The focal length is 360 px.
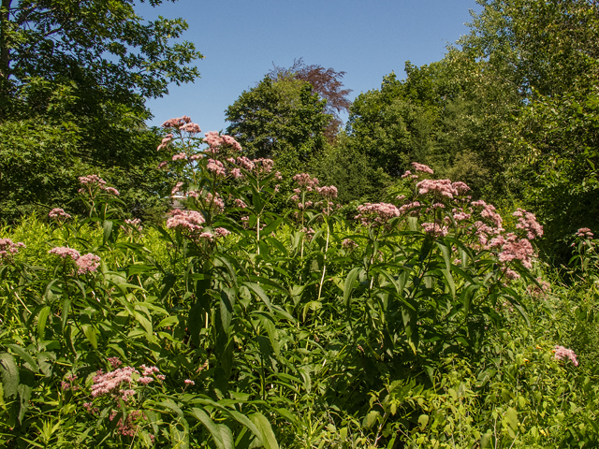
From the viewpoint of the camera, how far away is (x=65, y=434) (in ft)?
4.80

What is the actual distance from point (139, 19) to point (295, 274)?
10.5m

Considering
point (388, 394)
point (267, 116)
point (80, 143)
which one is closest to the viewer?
point (388, 394)

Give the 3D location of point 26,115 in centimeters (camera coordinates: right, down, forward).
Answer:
(-690, -276, 922)

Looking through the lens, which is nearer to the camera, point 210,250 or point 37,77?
point 210,250

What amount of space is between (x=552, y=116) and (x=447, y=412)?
761 cm

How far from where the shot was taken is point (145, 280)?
2314 mm

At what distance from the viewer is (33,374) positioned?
138 centimetres

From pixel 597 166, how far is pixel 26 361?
321 inches

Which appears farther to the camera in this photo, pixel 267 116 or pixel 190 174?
pixel 267 116

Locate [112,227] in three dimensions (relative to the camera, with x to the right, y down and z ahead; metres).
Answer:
(-1.03, 0.02, 2.01)

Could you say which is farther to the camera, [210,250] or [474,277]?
[474,277]

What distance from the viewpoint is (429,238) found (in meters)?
1.81

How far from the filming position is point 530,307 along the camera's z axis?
2801 millimetres

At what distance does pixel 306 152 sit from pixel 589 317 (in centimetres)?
1741

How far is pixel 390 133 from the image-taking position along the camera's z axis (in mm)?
18844

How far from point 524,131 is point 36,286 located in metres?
10.6

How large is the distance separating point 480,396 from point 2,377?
6.65ft

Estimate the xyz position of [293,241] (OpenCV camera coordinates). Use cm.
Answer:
(-4, 12, 256)

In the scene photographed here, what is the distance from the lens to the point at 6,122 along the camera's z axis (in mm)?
7809

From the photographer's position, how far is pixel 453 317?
7.12 ft

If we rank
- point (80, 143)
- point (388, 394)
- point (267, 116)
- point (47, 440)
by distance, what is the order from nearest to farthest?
point (47, 440) < point (388, 394) < point (80, 143) < point (267, 116)

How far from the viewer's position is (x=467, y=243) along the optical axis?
298 centimetres
